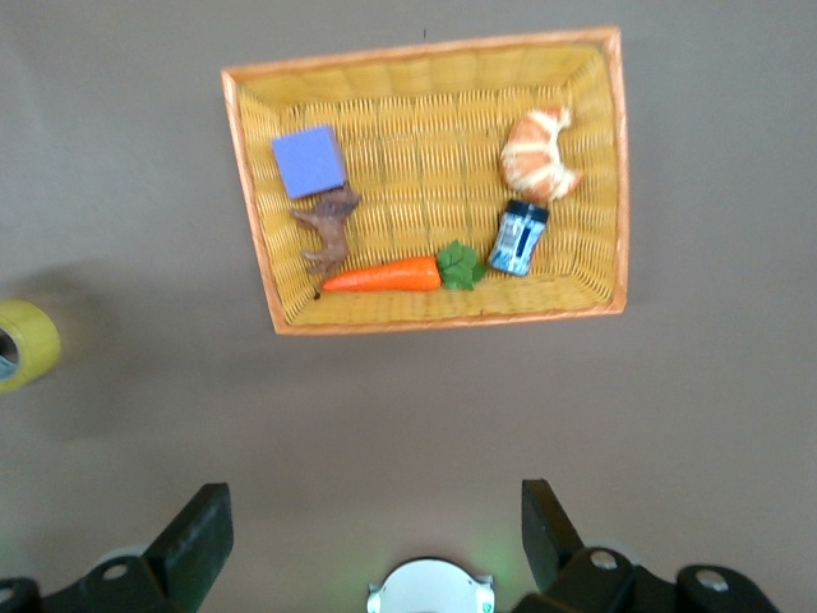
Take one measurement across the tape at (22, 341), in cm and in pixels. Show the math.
Actual span ≈ 9.8 cm
Edges: (30, 303), (30, 381)
Apparent span = 381 − 303 = 78 px
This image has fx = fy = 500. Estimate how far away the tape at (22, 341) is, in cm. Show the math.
Distance = focal length × actual span ÷ apparent span = 500 × 9.8 ÷ 78 = 62.8 cm
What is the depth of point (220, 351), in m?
0.632
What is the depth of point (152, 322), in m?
0.627
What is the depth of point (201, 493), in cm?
14.0
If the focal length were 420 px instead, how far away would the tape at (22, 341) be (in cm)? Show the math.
Distance = focal length × actual span ÷ apparent span = 420 × 9.8 ÷ 78 = 52.8 cm
